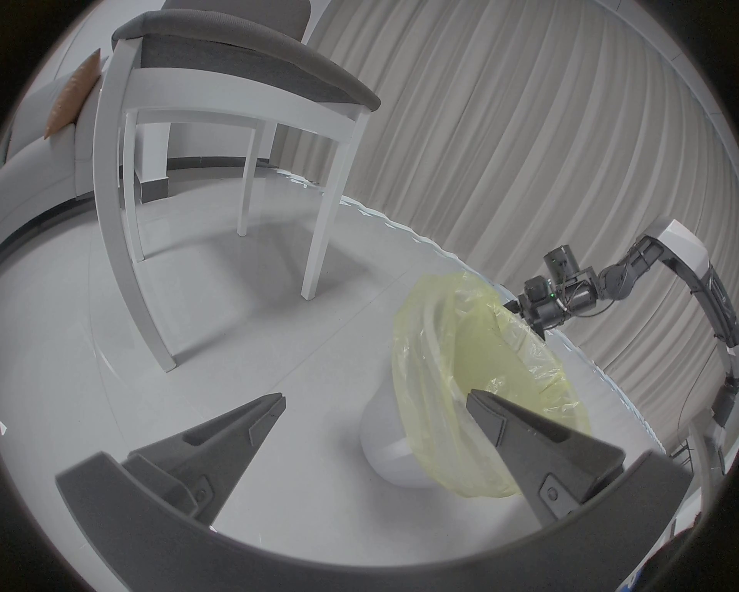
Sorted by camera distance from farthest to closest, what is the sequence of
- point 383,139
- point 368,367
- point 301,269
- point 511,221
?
point 383,139 > point 511,221 > point 301,269 > point 368,367

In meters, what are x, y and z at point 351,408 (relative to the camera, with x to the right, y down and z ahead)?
(-0.032, 0.193, 0.317)

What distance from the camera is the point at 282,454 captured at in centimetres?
22.1

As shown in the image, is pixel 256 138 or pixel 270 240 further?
pixel 270 240

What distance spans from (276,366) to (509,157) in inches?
58.13

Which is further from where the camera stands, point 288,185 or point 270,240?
point 288,185

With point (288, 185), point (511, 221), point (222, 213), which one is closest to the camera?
point (222, 213)

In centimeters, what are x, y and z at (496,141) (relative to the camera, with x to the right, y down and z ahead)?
(73.8, -91.1, 85.5)

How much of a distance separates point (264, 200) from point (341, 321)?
855 mm

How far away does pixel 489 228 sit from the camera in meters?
1.06

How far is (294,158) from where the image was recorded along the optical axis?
58.55 inches

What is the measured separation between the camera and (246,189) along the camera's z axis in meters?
0.51

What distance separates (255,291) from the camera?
0.43 meters

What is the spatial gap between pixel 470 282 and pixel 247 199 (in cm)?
65.8

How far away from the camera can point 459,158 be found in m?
0.98

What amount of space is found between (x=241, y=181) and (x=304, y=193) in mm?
442

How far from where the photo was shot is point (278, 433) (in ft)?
0.80

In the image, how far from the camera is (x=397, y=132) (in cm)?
107.1

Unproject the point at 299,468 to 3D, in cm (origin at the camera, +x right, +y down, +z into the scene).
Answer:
(-9.9, 23.8, 21.5)

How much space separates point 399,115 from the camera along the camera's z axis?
103.0 cm

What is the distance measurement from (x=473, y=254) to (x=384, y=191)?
0.74 m

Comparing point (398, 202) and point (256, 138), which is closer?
point (256, 138)

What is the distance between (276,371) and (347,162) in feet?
1.26
